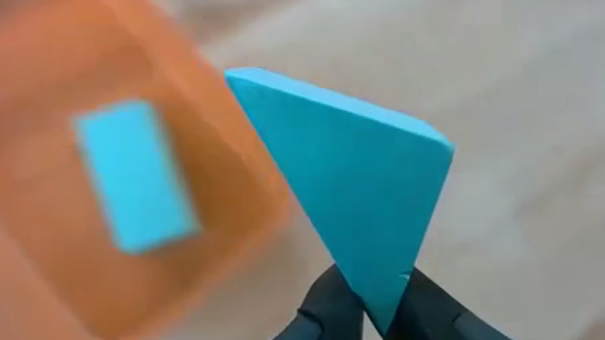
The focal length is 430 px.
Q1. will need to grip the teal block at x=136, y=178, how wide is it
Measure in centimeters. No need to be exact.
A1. 3 cm.

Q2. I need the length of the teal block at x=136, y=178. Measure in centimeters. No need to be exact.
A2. 6 cm.

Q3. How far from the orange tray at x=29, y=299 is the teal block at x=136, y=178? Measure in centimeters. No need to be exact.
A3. 8 cm.

